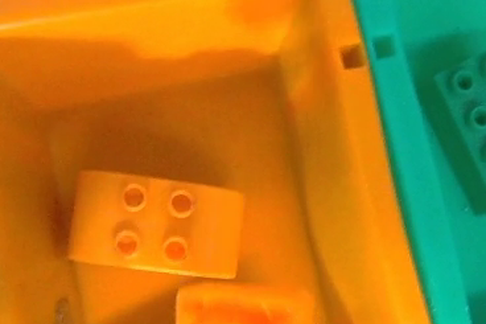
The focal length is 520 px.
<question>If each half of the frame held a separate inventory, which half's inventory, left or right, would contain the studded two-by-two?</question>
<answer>Left</answer>
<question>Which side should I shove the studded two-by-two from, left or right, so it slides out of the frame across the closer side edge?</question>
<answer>Right</answer>
